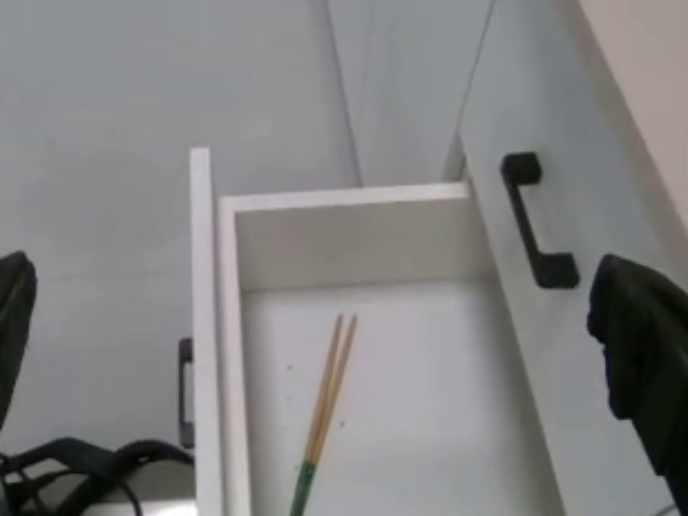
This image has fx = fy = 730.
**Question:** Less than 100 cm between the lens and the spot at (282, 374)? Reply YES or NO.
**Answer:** YES

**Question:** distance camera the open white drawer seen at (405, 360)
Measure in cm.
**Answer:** 70.4

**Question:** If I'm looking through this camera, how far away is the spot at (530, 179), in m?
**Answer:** 0.482

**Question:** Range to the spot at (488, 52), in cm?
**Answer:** 55.9

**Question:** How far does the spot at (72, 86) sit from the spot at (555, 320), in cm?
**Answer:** 116.9

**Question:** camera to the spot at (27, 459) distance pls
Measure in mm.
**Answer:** 776

